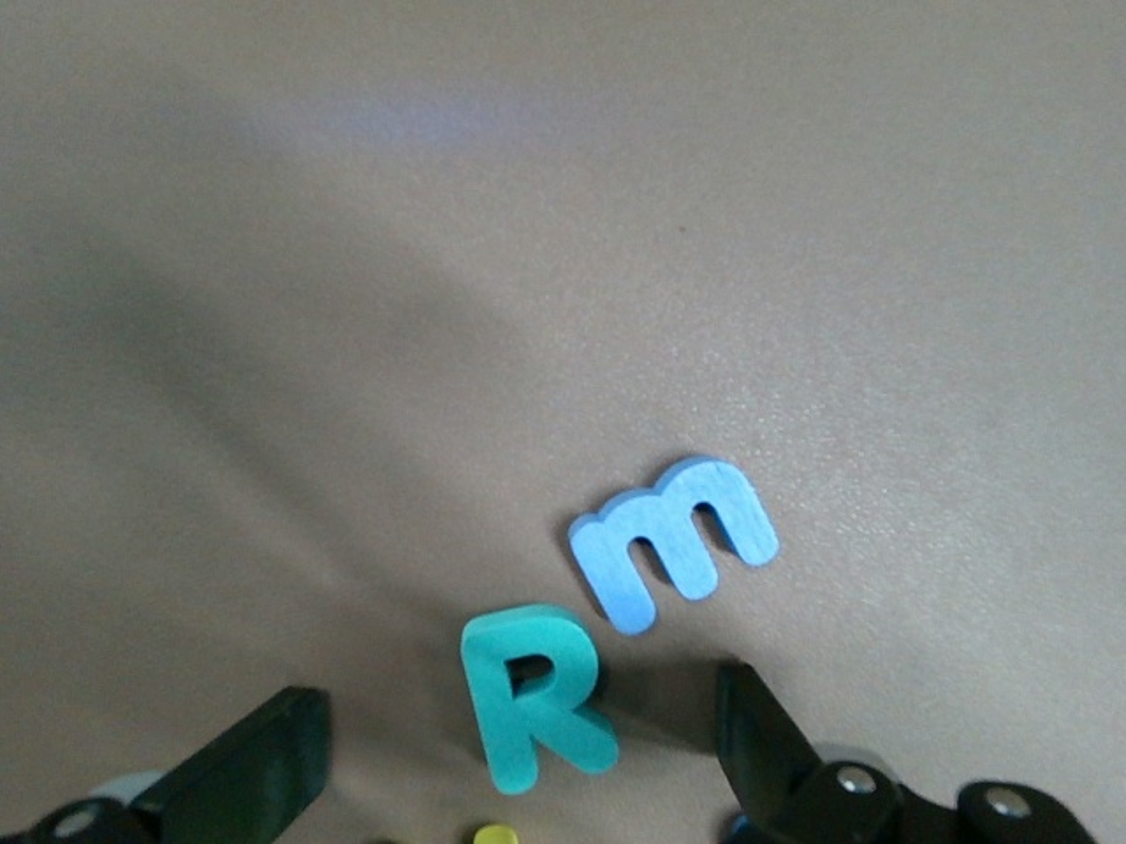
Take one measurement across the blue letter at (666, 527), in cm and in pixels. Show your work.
Real size ≈ 2.5 cm
Opposite edges: (645, 489), (705, 597)
Size in the image = √((705 - 645)² + (597 - 489)²) = 124 px
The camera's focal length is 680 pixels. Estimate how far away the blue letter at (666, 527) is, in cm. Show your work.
Distance = focal length × real size / size in the image = 680 × 2.5 / 124 = 13.7 cm
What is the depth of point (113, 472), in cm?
13.2
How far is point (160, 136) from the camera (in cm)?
12.9
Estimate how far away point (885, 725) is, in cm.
14.6
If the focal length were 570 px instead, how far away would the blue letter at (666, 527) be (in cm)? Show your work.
Distance = focal length × real size / size in the image = 570 × 2.5 / 124 = 11.5 cm
